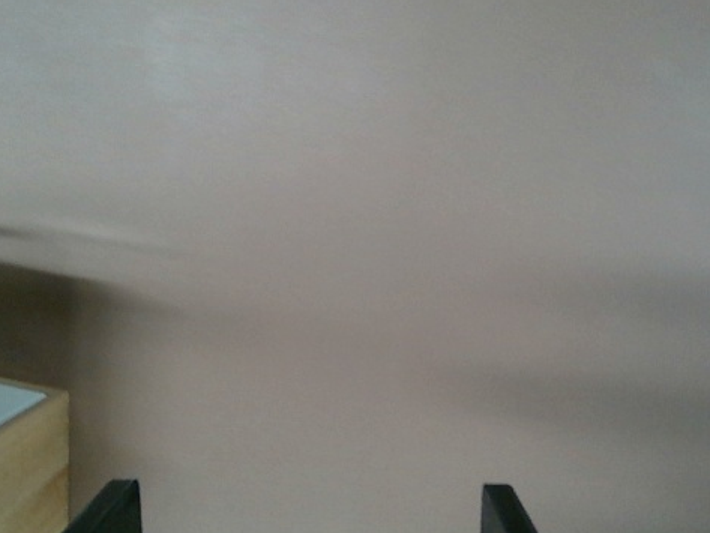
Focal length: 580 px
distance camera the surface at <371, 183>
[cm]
Around 44.0 cm

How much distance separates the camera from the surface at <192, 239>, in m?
Around 0.472 m

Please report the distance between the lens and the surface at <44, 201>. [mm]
Around 485 mm

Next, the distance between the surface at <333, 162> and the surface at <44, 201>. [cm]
Around 24.9 cm

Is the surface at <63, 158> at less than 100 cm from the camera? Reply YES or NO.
YES

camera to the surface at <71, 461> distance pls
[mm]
Around 535 mm

